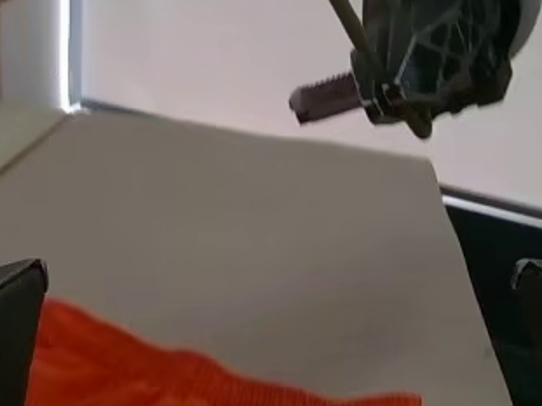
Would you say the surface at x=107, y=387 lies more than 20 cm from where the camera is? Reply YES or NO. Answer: YES
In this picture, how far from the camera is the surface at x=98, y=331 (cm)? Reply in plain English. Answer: The surface at x=98, y=331 lies at roughly 34.8 cm from the camera.
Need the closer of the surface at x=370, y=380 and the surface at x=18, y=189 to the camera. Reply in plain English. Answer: Out of the surface at x=370, y=380 and the surface at x=18, y=189, closest to the camera is the surface at x=370, y=380.
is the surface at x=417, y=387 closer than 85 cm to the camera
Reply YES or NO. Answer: YES
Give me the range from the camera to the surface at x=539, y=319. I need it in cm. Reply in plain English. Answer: The surface at x=539, y=319 has a depth from the camera of 10.1 cm.
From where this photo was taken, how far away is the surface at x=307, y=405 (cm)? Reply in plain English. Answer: The surface at x=307, y=405 has a depth from the camera of 32.0 cm.
